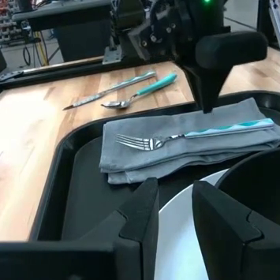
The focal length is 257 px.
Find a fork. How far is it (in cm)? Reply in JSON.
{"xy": [193, 136], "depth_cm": 33.8}
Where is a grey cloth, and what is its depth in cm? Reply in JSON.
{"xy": [133, 154], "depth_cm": 32.6}
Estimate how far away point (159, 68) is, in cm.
65.6
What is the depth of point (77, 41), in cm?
194.7
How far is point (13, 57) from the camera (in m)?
4.087
